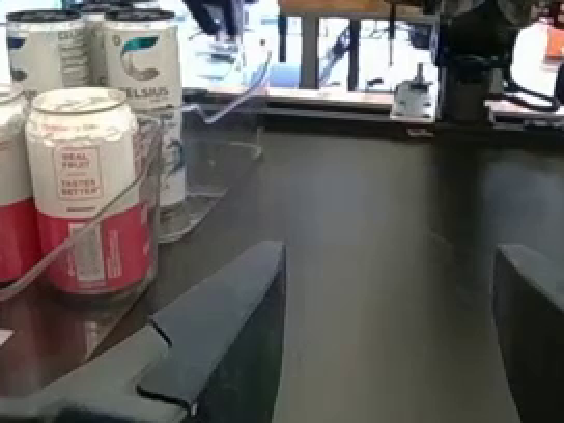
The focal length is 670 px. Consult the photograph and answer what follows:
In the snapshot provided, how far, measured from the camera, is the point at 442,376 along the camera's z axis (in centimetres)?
32.9

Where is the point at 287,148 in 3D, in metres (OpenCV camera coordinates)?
(0.005, -0.058, 0.605)

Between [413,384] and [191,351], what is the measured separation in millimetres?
275

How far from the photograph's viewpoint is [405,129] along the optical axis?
25.82 inches

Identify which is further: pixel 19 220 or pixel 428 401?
pixel 19 220

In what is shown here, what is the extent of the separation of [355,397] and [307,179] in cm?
25.1

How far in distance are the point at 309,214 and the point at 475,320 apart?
15.7 cm

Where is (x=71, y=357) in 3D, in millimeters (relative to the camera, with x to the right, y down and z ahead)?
(-104, 72, 349)

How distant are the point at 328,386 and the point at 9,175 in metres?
0.21

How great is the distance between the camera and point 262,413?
0.09 meters

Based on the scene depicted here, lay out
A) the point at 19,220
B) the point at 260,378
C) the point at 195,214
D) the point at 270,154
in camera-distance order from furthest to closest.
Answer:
the point at 270,154
the point at 195,214
the point at 19,220
the point at 260,378

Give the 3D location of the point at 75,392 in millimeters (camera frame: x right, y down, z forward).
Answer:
(-18, 16, 62)

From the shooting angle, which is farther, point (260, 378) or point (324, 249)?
point (324, 249)

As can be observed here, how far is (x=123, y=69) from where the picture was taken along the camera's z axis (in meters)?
0.43

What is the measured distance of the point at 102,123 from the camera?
14.22 inches

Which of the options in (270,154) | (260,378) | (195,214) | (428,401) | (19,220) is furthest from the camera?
(270,154)

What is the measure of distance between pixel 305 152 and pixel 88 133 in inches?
10.53

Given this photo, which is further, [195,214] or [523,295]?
[195,214]

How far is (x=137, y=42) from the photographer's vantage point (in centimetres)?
43.2

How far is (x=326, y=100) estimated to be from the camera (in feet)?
2.35

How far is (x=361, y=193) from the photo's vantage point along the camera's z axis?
516 millimetres

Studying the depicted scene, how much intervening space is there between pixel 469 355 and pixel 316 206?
7.41 inches

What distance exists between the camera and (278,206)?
0.50 metres
